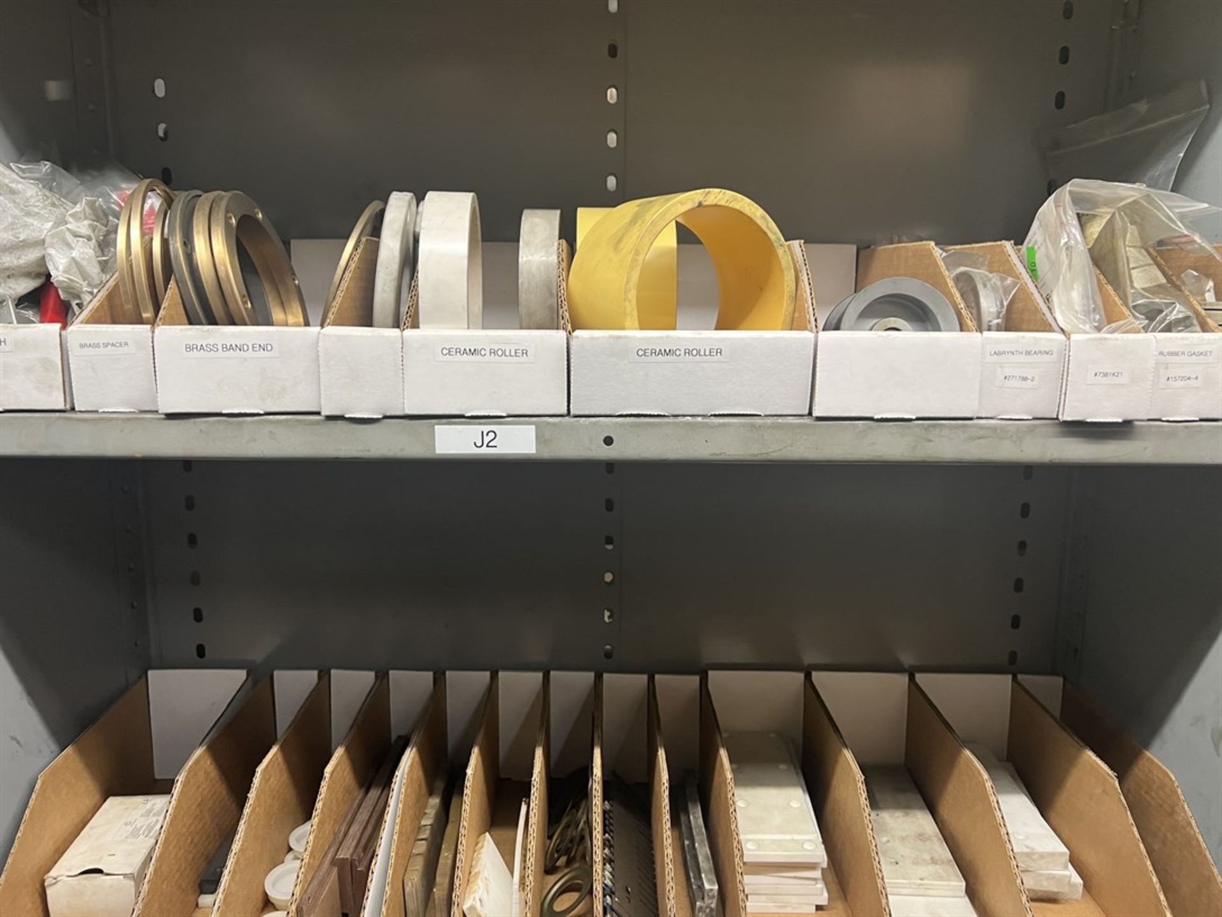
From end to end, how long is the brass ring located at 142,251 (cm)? around 9.7 cm
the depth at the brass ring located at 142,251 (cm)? The depth is 61.4 cm.
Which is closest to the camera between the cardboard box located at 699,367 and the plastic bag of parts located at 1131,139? Pretty sure it's the cardboard box.
